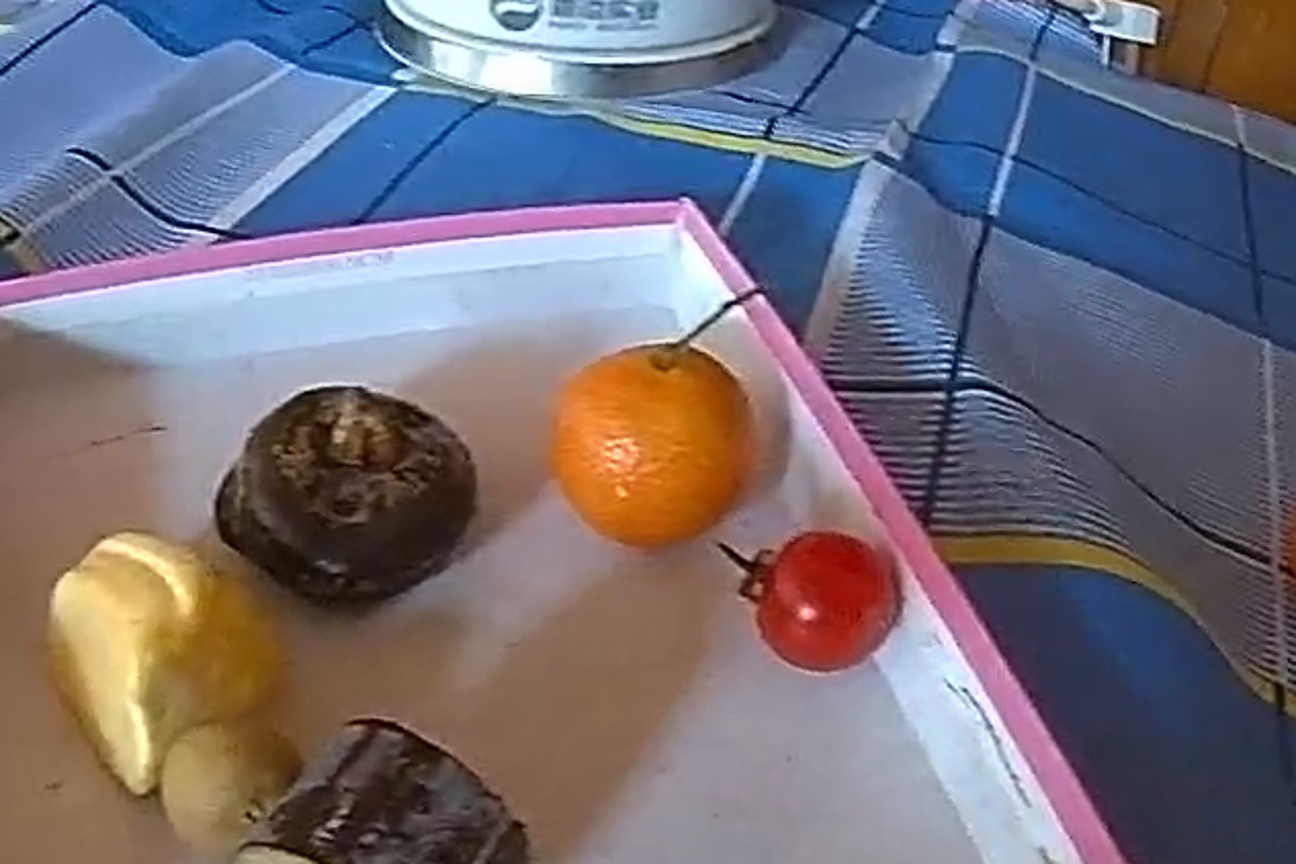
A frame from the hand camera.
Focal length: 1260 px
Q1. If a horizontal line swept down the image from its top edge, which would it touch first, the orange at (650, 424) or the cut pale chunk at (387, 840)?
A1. the orange

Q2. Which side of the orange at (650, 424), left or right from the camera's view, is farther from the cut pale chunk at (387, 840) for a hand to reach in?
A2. right

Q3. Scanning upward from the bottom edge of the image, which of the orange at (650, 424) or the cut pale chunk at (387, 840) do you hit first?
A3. the cut pale chunk

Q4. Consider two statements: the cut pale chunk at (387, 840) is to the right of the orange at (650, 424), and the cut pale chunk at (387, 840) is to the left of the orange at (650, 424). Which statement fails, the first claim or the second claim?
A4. the first claim

